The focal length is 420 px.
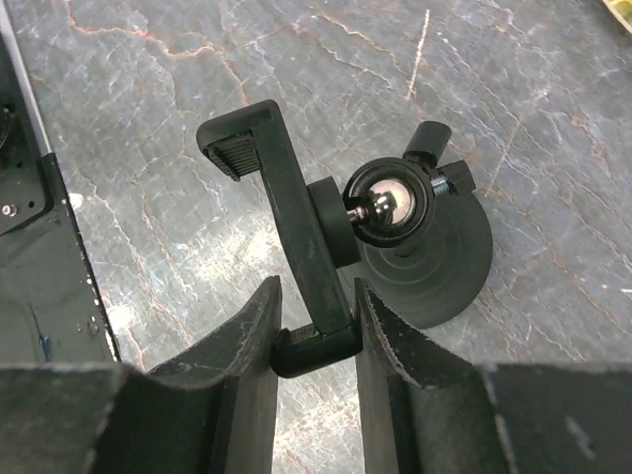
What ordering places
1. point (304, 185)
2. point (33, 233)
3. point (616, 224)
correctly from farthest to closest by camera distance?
point (33, 233) > point (616, 224) > point (304, 185)

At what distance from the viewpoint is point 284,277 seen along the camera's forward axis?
1.015ft

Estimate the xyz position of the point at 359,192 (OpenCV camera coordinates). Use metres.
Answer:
(0.013, -0.013, 0.125)

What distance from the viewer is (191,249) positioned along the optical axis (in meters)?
0.331

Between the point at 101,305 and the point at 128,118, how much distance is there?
6.28 inches

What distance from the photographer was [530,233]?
269 millimetres

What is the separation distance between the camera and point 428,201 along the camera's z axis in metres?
0.120

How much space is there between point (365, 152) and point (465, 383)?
280mm

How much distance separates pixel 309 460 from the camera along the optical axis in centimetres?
28.9

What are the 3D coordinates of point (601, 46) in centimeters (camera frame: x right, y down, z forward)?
(18.9, -12.6, 26.8)

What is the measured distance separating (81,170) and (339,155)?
0.229 m

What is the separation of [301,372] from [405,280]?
21.0 cm

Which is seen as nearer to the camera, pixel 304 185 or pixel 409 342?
pixel 409 342

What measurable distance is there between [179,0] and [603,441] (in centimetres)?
41.7

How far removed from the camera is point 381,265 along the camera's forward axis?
0.280 meters

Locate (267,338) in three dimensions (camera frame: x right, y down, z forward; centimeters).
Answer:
(-1.1, 2.3, 9.5)

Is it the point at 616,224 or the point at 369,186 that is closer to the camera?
the point at 369,186

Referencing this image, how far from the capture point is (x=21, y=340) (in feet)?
1.182

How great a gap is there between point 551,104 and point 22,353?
17.96 inches

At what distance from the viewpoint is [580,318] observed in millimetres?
257

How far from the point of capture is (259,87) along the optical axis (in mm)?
329

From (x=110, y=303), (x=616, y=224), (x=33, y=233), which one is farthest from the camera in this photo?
(x=33, y=233)

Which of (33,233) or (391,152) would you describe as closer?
(391,152)
